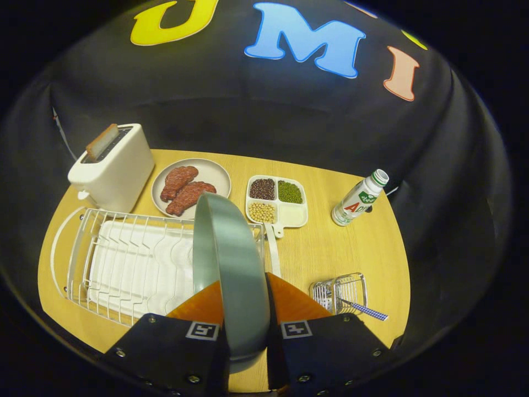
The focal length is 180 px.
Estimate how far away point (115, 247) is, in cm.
29.9
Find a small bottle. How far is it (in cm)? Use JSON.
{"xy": [360, 198], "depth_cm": 35.1}
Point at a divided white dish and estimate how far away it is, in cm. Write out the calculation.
Location: (276, 201)
Edge pixels: (245, 203), (307, 210)
Size in pixels = √((307 - 245)² + (210 - 203)²) = 62 px
Actual size ≈ 15.9 cm
Distance = focal length · actual size / size in pixels = 180 · 15.9 / 62 = 46.2 cm
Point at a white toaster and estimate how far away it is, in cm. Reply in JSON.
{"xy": [112, 168], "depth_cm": 26.6}
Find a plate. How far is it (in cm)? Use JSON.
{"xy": [230, 264], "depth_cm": 8.9}
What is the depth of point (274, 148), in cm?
61.7
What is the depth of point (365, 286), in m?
0.253
